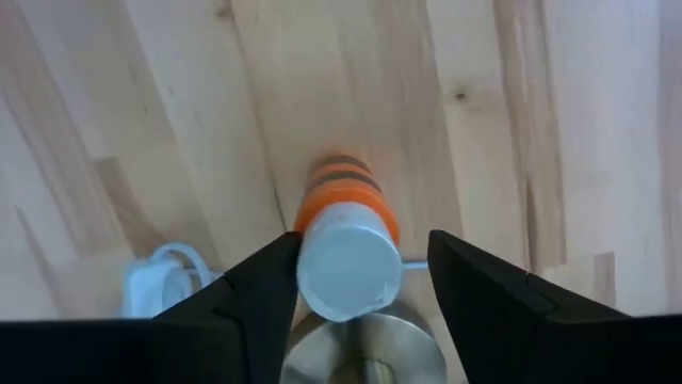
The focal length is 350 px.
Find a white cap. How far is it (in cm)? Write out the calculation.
Pixel: (348, 271)
Edges: (327, 207), (364, 314)
Apparent size = √((364 - 327)² + (314 - 207)²) = 113 px
Actual size ≈ 3.1 cm
Depth = focal length × actual size / apparent size = 350 × 3.1 / 113 = 9.6 cm
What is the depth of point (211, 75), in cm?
16.3
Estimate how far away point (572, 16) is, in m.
0.165
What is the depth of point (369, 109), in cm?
17.1
